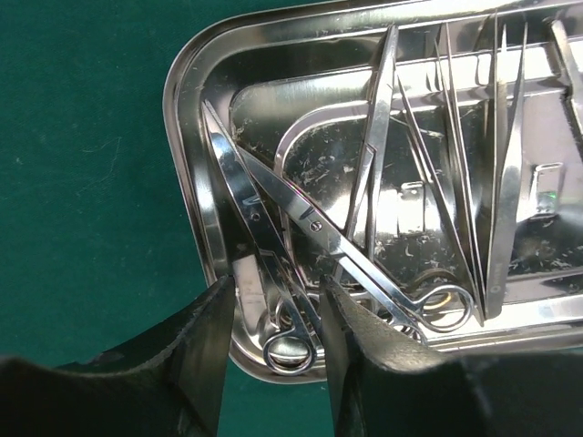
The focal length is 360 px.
[request] Compute the distance along the gripper's forward axis from the finger tips to the tray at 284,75.
Options: 52 millimeters | 106 millimeters
[reply] 52 millimeters
[request] How far should you strafe to line up with the scissors at 284,277?
[reply] 2 millimeters to the right
[request] how far left-right is the tray relative to the hand
[reply] 4 millimeters to the right
[request] Estimate the camera's range to the scissors at 284,277.
Options: 166 millimeters | 265 millimeters
[reply] 166 millimeters
